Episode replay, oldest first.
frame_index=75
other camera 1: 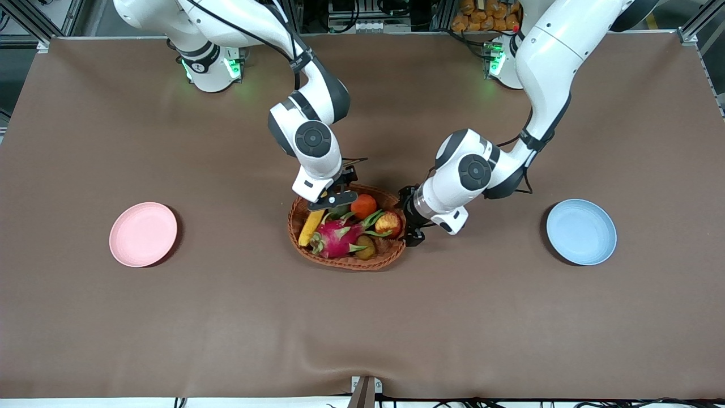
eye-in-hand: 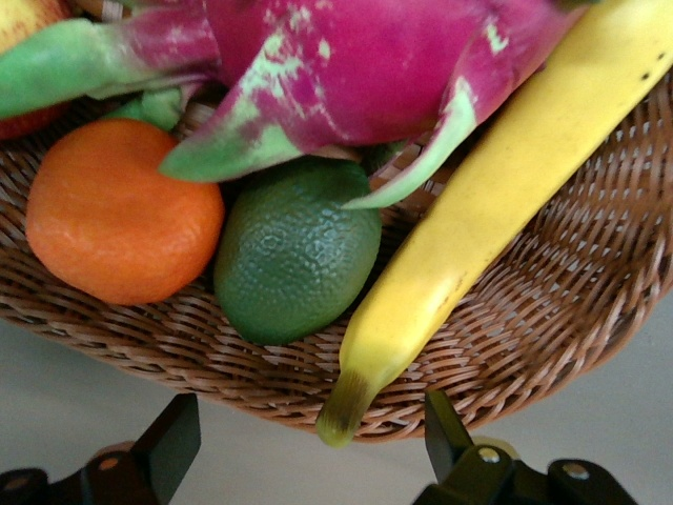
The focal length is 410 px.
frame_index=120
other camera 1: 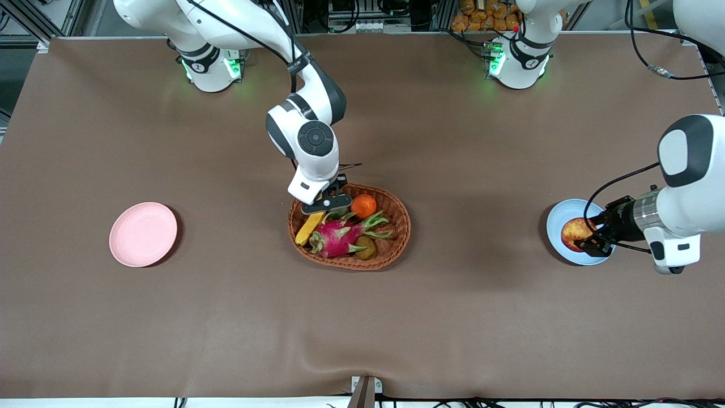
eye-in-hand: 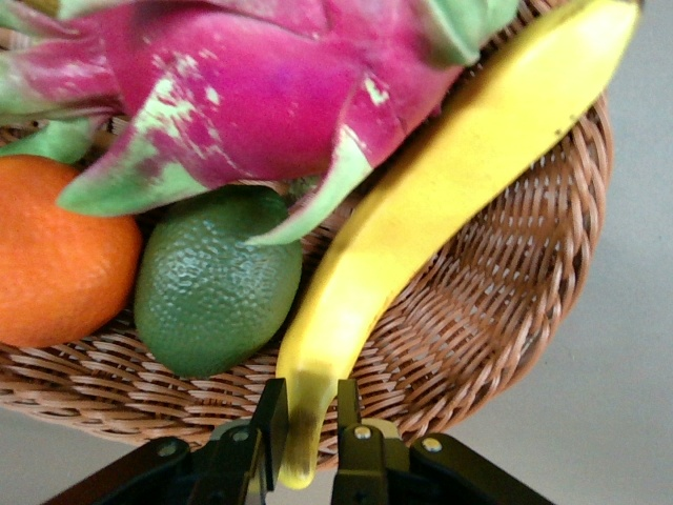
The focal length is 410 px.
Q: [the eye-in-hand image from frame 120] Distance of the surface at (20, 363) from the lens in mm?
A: Its depth is about 174mm.
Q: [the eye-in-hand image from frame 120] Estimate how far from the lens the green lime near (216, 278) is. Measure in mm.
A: Roughly 147mm.
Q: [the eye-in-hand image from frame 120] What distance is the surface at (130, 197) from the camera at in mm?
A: Roughly 124mm.
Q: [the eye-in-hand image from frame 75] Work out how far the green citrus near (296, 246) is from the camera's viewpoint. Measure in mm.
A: Looks like 149mm.
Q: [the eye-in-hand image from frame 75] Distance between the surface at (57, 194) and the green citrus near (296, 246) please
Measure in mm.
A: Straight line: 81mm.
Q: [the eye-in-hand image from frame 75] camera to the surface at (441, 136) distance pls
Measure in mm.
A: It's roughly 105mm from the lens.
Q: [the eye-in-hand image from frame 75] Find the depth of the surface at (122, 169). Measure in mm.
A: 136mm.
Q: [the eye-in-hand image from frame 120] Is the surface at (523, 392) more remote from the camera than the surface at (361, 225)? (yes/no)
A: Yes.
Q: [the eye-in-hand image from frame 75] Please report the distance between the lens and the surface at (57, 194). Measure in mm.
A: Its depth is about 133mm.
